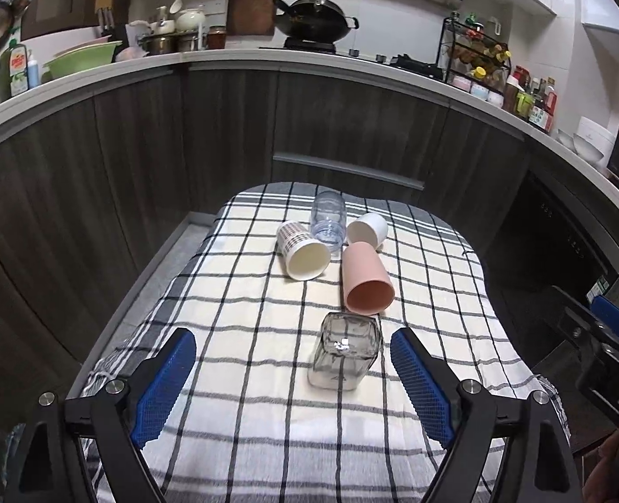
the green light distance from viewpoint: Not visible.
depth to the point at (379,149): 36.1 in.
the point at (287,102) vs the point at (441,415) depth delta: 30.8 in.
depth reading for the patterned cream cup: 16.3 in.
